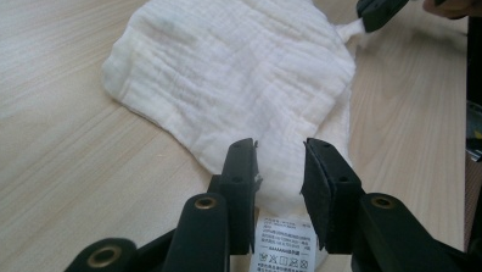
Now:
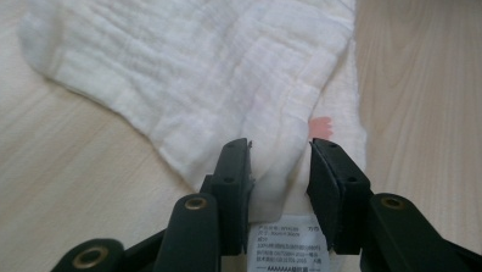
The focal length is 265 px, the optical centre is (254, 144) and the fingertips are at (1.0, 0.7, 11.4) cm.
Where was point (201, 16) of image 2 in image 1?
[232, 62]
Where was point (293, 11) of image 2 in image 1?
[304, 59]
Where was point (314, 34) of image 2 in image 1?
[318, 79]
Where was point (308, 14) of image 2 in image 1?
[315, 62]
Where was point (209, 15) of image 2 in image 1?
[238, 61]
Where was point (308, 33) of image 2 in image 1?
[313, 78]
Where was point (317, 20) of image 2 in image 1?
[321, 67]
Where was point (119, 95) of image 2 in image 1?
[169, 117]
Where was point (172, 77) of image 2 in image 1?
[208, 105]
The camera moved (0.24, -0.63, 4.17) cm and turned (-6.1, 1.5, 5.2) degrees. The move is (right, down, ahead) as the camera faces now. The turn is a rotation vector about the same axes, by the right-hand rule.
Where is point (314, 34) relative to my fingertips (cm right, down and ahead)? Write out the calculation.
Same point in image 1: (318, 79)
Lens distortion: small
Corrected for the turn = (318, 79) rotated by (6.1, -1.5, -5.2) degrees = (305, 43)
Shift in x = 305 − 314 = -9 px, too small to triangulate
Depth ≈ 16.9 cm
Right of the camera = (x − centre x) × depth / focal length = (314 − 254) × 16.9 / 265 = 3.8 cm
Down from the camera = (y − centre y) × depth / focal length = (34 − 144) × 16.9 / 265 = -7.0 cm
From the fingertips = (right, down, depth) − fingertips = (3.8, -7.0, 16.9) − (1.0, 0.7, 11.4) = (2.8, -7.7, 5.5) cm
Between the fingers? no
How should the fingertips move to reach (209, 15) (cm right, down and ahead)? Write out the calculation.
Same point in image 1: (238, 61)
Lens distortion: small, but there's too little parallax to triangulate reliably
Depth ≈ 16.1 cm
Right of the camera = (x − centre x) × depth / focal length = (209 − 254) × 16.1 / 265 = -2.7 cm
Down from the camera = (y − centre y) × depth / focal length = (15 − 144) × 16.1 / 265 = -7.8 cm
From the fingertips = (right, down, depth) − fingertips = (-2.7, -7.8, 16.1) − (1.0, 0.7, 11.4) = (-3.7, -8.5, 4.7) cm
Between the fingers? no
